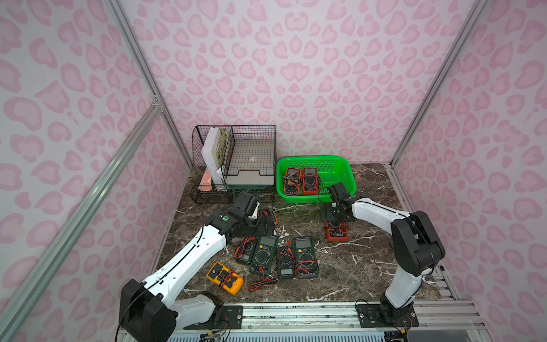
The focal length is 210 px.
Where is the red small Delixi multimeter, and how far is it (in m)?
(311, 180), 1.081 m
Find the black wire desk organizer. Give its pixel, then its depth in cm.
(229, 155), 108.1 cm
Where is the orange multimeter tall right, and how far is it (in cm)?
(292, 178), 109.8 cm
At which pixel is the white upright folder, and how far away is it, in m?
(214, 150), 0.965 m
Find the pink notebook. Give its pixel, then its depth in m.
(206, 185), 1.057 m
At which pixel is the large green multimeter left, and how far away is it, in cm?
(264, 255), 87.0 cm
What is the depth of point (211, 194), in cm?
109.6
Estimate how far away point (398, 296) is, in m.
0.612
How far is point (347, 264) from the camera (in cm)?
86.9
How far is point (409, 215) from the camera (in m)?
0.533
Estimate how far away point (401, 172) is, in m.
1.222
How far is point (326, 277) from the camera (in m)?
0.841
